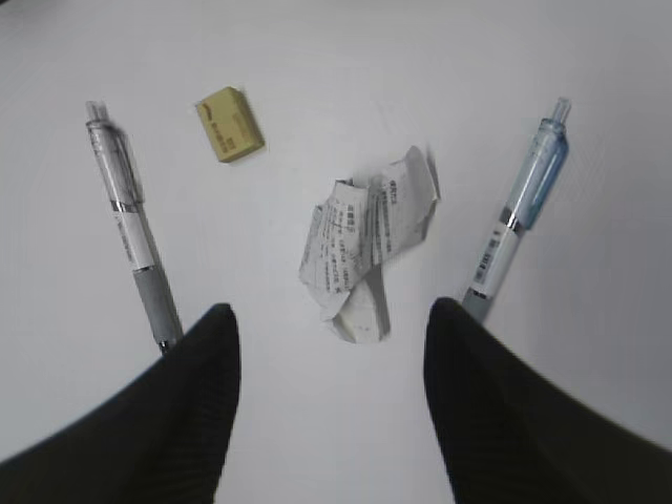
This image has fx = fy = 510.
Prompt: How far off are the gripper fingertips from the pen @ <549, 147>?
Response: The separation between the fingertips and the pen @ <549, 147> measures 15 centimetres.

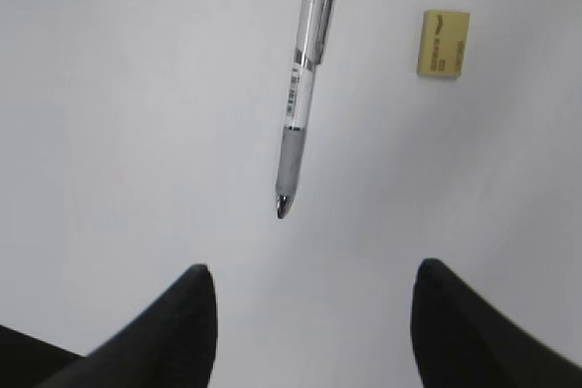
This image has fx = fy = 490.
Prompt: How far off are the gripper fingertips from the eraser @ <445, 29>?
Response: The separation between the fingertips and the eraser @ <445, 29> measures 17 centimetres.

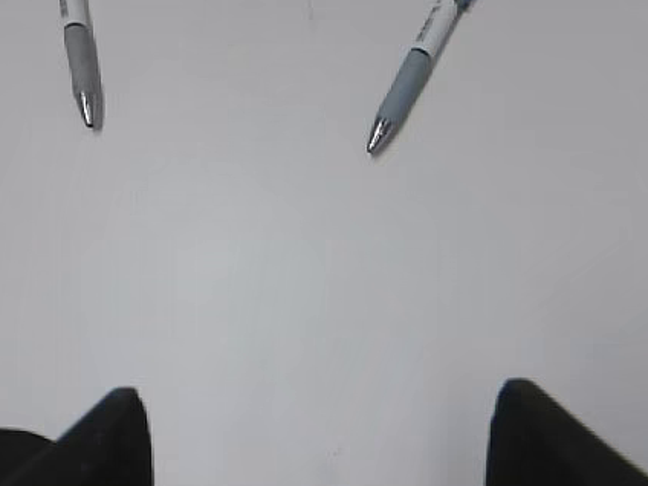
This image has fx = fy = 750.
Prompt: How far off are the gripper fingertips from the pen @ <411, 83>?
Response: The separation between the fingertips and the pen @ <411, 83> measures 26 centimetres.

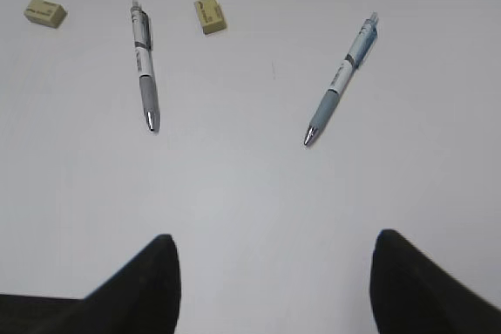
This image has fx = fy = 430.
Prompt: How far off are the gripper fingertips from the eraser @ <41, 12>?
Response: The separation between the fingertips and the eraser @ <41, 12> measures 42 centimetres.

